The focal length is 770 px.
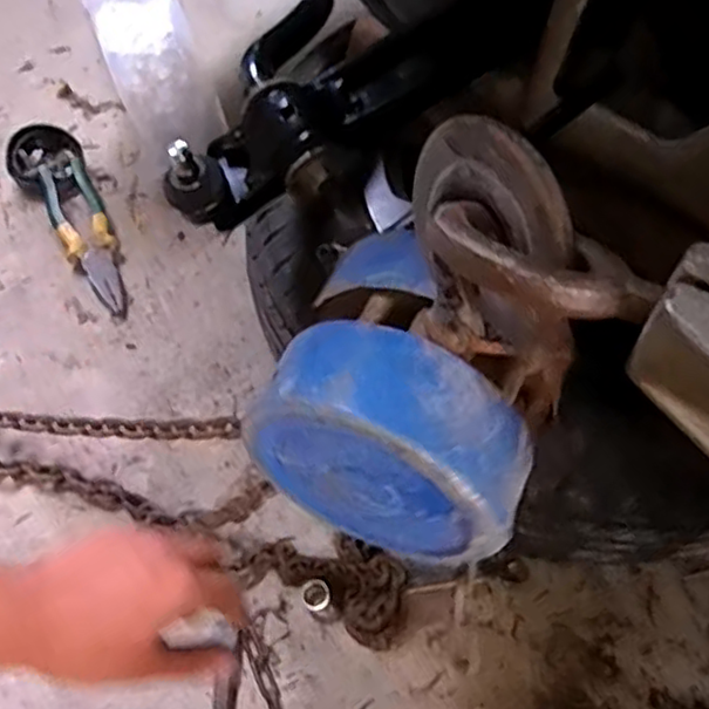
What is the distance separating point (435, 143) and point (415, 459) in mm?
131

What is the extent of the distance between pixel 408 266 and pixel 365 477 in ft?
0.34

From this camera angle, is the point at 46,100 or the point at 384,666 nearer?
the point at 384,666

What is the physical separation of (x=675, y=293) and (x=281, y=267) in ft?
1.28

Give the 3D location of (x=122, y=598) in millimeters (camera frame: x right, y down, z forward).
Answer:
(-121, 127, 398)

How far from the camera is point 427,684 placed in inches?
23.80

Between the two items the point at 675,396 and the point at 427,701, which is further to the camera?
the point at 427,701

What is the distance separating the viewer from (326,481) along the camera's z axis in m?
0.40

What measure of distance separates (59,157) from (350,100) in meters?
0.46

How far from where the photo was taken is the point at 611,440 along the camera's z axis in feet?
1.70

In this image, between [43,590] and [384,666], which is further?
[384,666]

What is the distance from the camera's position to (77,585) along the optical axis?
387 millimetres

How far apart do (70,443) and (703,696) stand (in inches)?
22.37

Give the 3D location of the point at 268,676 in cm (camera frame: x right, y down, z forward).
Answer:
(-6.6, 24.9, 59.5)

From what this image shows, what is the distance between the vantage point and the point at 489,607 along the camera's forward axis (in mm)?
641

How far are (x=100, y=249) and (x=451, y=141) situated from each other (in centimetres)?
56.2

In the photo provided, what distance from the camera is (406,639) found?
623mm

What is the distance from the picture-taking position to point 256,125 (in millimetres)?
513

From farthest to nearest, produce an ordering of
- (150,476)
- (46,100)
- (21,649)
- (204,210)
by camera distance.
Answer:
(46,100) → (150,476) → (204,210) → (21,649)

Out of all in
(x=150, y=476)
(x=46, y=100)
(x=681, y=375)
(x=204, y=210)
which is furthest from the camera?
(x=46, y=100)

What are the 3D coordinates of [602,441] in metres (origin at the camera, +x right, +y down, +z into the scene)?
(0.165, 0.058, 0.519)

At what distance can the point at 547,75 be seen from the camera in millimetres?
548

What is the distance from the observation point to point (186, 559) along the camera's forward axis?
1.440 ft
